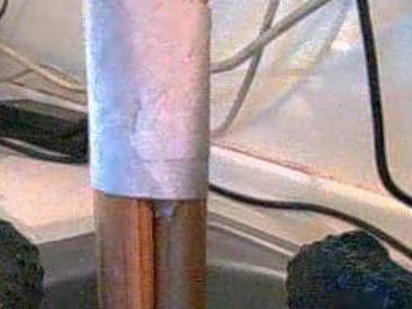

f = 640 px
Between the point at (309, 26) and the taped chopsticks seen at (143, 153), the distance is 42.7 cm.
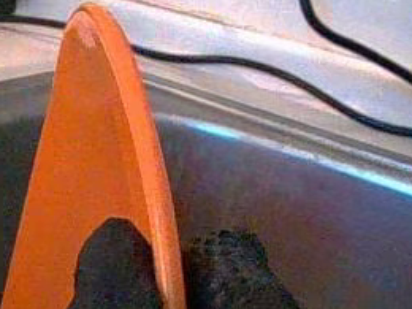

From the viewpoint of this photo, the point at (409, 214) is 34.6 cm away.
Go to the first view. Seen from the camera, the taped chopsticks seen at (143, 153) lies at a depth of 8.3 cm.
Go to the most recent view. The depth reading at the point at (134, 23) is 50.2 cm.
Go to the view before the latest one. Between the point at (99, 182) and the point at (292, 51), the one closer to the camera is the point at (99, 182).
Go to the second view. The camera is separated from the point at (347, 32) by 45.1 cm.
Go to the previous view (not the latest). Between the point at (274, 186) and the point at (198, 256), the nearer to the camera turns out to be the point at (198, 256).
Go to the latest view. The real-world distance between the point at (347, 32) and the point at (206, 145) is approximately 13.9 cm.
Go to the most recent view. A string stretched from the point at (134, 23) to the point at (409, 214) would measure 26.3 cm.
